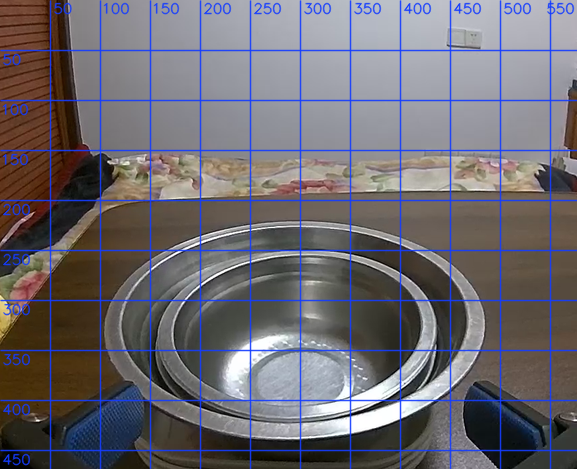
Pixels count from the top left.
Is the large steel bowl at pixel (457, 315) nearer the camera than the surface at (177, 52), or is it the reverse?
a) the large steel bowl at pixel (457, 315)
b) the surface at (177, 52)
a) the large steel bowl at pixel (457, 315)
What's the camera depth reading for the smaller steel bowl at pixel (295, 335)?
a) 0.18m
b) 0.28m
b) 0.28m
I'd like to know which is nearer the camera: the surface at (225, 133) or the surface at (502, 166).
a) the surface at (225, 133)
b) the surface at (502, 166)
b) the surface at (502, 166)
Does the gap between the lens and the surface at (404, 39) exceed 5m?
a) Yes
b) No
b) No
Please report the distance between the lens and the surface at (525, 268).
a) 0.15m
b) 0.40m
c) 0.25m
b) 0.40m
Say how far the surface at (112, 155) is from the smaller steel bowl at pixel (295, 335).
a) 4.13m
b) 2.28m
b) 2.28m
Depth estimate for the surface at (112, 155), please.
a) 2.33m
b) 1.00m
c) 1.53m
a) 2.33m
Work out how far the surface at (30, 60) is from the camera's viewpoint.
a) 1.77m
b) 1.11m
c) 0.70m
b) 1.11m
